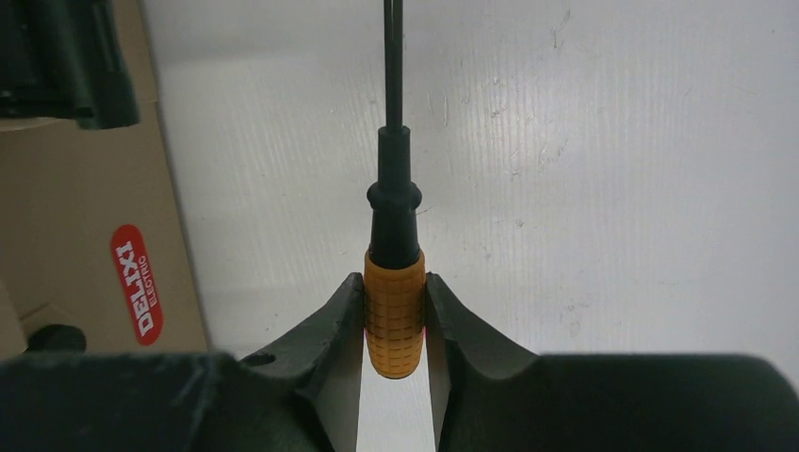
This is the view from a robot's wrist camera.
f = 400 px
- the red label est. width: 2.0 centimetres
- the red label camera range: 23.6 centimetres
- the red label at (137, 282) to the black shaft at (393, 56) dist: 21.8 centimetres
